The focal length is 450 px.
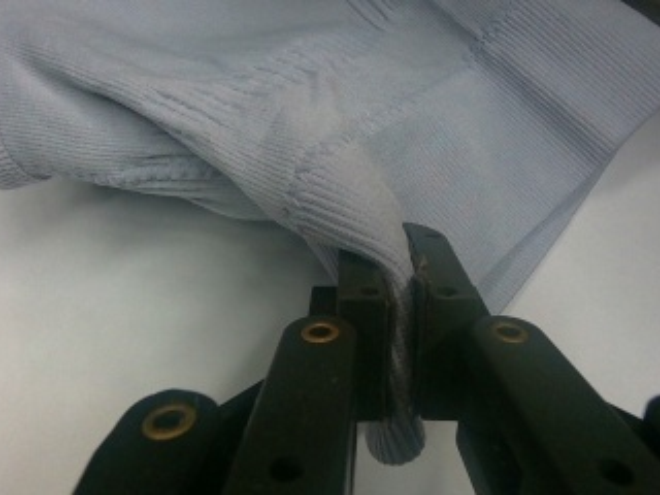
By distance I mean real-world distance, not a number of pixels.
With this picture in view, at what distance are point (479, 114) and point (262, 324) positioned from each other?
10.6cm

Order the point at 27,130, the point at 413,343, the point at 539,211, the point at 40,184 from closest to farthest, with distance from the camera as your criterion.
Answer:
the point at 413,343
the point at 27,130
the point at 539,211
the point at 40,184

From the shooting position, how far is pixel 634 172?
0.15 metres

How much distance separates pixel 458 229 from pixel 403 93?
5.7 cm

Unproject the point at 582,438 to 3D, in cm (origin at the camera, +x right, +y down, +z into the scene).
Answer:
(2.9, 2.2, 5.0)

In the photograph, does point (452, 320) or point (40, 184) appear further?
point (40, 184)

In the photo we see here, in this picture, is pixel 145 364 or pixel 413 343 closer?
pixel 413 343

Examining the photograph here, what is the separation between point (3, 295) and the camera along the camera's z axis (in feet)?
0.47

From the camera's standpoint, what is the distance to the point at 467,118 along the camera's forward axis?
6.24 inches

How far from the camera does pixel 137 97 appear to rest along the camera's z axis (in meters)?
0.11

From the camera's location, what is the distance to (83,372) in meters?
0.13

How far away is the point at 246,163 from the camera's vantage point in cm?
10.4

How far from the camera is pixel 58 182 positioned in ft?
0.53

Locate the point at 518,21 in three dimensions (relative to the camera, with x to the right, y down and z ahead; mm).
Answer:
(69, -83, 161)

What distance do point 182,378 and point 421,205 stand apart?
8.7 cm

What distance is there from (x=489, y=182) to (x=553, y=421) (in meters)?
0.10

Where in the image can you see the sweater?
(343, 114)

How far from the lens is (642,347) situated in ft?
0.41
